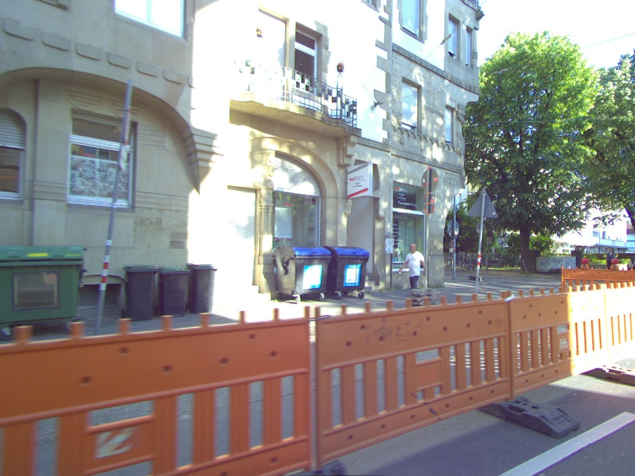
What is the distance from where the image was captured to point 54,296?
22.1ft

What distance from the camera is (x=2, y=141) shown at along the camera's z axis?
25.5ft

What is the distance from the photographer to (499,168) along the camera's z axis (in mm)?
24468

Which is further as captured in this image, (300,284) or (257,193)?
(257,193)

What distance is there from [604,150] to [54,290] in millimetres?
32703

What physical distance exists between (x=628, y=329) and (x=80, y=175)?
10215 millimetres

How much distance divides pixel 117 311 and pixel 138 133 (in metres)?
3.74

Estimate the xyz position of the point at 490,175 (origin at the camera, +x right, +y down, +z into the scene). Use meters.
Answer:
(10.98, -3.80, 24.09)

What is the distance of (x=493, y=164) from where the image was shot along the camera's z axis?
23849 millimetres

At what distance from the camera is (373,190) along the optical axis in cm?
1330

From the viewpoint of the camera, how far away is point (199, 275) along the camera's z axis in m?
8.70

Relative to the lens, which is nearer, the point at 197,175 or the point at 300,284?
the point at 197,175

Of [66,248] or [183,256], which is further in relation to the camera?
[183,256]

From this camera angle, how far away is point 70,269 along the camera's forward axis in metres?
6.84

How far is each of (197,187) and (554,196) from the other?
23551 mm

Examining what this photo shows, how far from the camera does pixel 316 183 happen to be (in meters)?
12.4

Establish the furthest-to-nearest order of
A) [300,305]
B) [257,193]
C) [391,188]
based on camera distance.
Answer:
1. [391,188]
2. [257,193]
3. [300,305]

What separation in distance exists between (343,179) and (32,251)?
26.9 feet

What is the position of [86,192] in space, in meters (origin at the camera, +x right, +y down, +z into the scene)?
(-4.83, -0.92, 8.56)

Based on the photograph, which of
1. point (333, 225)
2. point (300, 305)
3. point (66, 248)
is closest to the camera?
point (66, 248)

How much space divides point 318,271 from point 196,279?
126 inches

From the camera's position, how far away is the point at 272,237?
12.8m

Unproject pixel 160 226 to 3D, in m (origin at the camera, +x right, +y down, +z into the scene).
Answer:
(-3.52, -0.25, 9.08)
